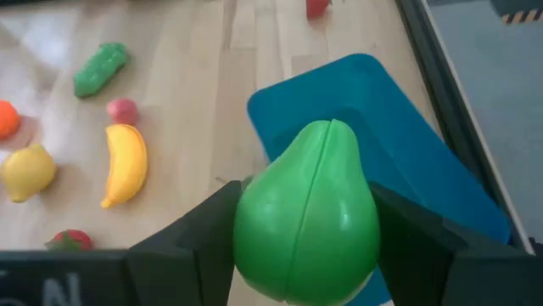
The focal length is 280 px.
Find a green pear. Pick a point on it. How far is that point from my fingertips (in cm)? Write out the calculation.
Where the fingertips would meet: pixel (297, 199), depth ≈ 10.9 cm
Green pear: pixel (308, 237), depth ≈ 7.6 cm
Ahead = object depth - fingertip depth = 7.6 - 10.9 = -3.3 cm
Right of the fingertips ≈ 0.0 cm
Down from the fingertips ≈ 0.5 cm
Straight-line distance = √(ahead² + right² + down²) = √((-3.3)² + 0.0² + 0.5²) = 3.3 cm
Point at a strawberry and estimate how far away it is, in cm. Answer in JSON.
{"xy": [70, 240], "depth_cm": 25.0}
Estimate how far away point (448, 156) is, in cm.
21.0
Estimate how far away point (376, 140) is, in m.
0.28
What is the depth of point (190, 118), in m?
0.32
